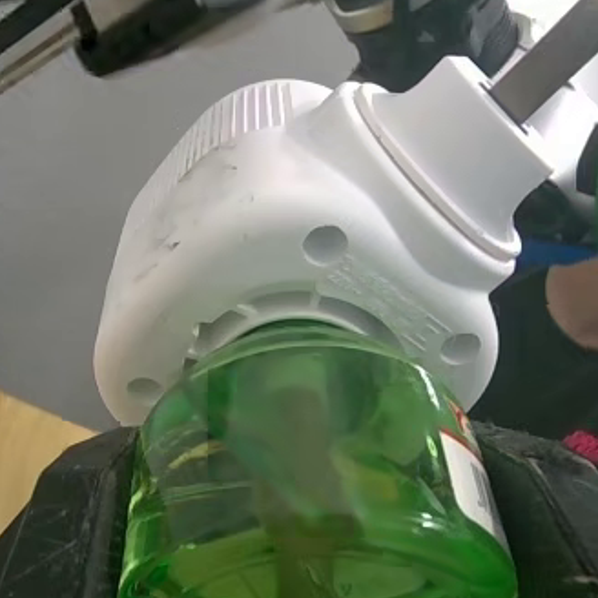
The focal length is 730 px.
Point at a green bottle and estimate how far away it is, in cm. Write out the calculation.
Position in the image: (319, 566)
Endpoints: (130, 512), (498, 522)
Apparent size = sqrt((498 - 130)^2 + (522 - 512)^2) = 368 px
Actual size: about 3.7 cm
Distance from the camera = focal length * actual size / apparent size = 730 * 3.7 / 368 = 7.3 cm
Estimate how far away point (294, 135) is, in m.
0.100
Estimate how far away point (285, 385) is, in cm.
7.9
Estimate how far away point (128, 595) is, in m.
0.070
